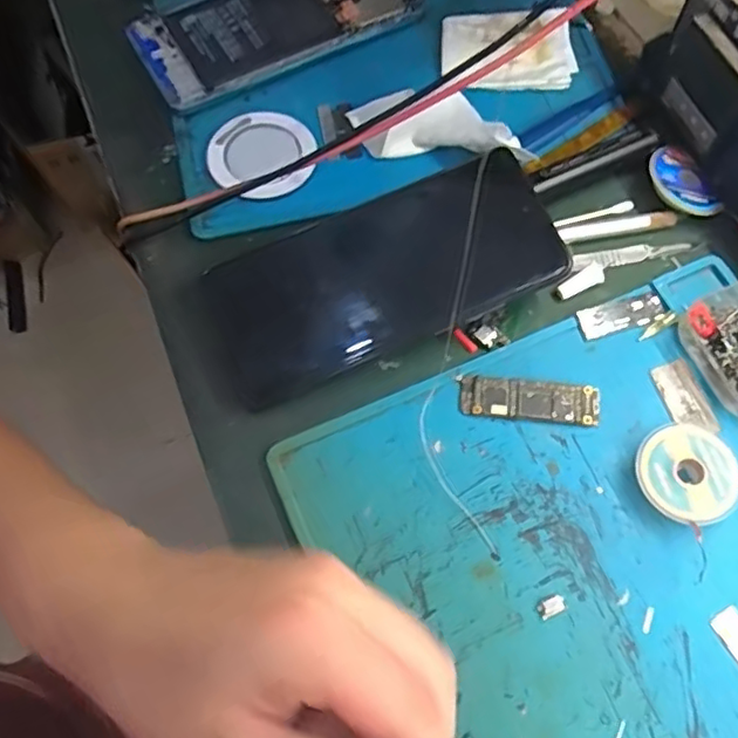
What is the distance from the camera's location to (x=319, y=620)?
0.622 feet

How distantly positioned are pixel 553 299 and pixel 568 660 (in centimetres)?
17.1

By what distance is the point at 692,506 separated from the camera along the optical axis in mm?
264

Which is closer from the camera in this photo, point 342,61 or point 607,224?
point 607,224

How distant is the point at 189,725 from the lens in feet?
0.631

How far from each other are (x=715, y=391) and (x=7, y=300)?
4.086ft

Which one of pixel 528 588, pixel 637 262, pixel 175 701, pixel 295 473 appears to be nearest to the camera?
pixel 175 701

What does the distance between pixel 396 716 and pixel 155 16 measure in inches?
15.40

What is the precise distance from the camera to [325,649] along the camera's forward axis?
18.6cm

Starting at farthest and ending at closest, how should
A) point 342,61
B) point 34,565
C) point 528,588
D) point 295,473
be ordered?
point 342,61 > point 295,473 > point 528,588 > point 34,565

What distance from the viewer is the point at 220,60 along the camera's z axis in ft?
1.273

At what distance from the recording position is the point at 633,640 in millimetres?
254

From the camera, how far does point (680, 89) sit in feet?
1.085

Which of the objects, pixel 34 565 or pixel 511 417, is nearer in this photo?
pixel 34 565

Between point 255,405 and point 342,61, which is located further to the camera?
point 342,61

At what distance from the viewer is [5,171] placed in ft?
4.312

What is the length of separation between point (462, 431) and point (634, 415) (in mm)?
82

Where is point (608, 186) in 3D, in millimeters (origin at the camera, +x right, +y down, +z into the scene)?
(129, -97, 346)

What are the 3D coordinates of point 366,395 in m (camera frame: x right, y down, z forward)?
(0.000, 0.013, 0.307)

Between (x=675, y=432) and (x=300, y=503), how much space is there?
0.552 feet

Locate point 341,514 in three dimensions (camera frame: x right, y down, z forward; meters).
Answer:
(-0.011, 0.064, 0.283)

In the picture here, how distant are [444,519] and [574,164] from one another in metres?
0.197

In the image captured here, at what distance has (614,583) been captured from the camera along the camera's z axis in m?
0.264
